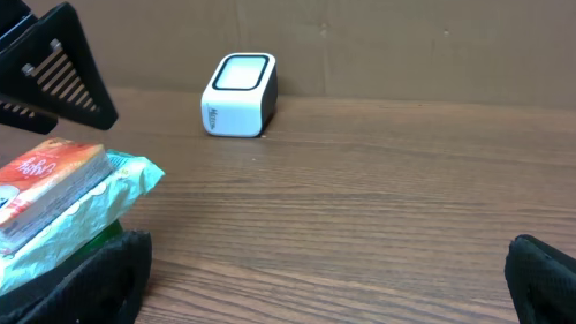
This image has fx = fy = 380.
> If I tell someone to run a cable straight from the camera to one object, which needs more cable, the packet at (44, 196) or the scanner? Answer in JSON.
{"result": "the scanner"}
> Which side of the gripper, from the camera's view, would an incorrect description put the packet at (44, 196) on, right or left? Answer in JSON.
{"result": "right"}
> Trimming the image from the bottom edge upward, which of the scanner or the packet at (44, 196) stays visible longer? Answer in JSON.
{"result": "the scanner"}
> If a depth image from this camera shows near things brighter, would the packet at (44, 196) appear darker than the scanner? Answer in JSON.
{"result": "no"}
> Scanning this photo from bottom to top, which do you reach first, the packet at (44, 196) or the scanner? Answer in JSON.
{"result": "the packet"}
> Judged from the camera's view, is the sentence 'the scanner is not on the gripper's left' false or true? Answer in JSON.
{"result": "false"}
